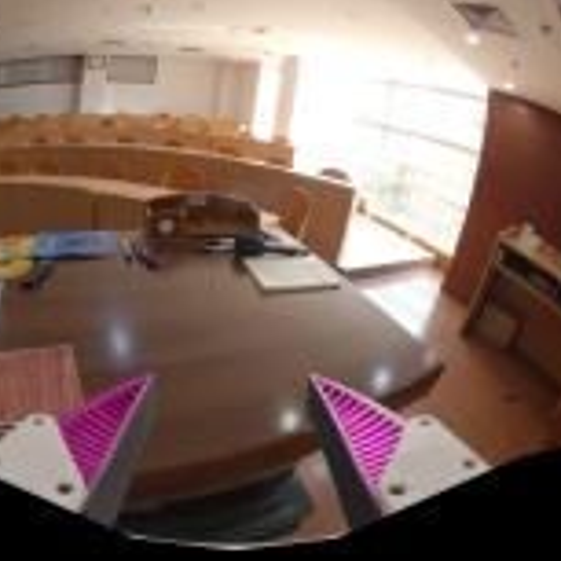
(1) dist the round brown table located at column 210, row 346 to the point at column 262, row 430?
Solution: 217 millimeters
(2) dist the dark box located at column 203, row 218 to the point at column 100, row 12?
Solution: 3312 millimeters
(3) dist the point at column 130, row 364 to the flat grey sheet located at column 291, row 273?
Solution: 565 millimeters
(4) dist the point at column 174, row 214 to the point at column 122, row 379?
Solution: 632 millimeters
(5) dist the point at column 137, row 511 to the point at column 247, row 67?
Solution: 7801 millimeters
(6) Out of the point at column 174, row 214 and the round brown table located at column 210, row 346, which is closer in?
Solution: the round brown table located at column 210, row 346
